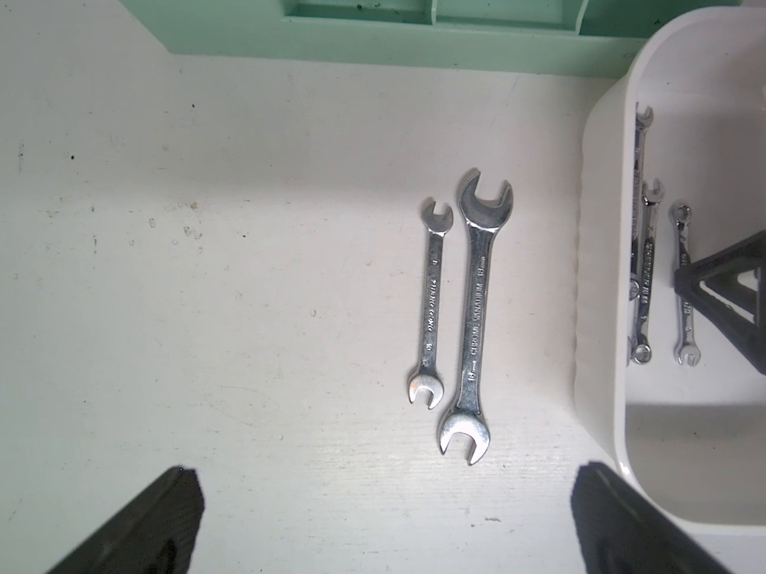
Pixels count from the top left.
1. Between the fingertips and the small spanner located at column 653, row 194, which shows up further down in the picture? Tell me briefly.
The fingertips are further down in the picture.
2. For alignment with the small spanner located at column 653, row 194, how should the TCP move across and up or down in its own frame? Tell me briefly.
The move is 17.1 cm right and 0.7 cm up.
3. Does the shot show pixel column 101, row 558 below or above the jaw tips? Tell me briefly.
In the shot, pixel column 101, row 558 is below the jaw tips.
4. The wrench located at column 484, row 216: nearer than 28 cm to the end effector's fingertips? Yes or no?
Yes.
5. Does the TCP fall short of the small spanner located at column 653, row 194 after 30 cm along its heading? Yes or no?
No.
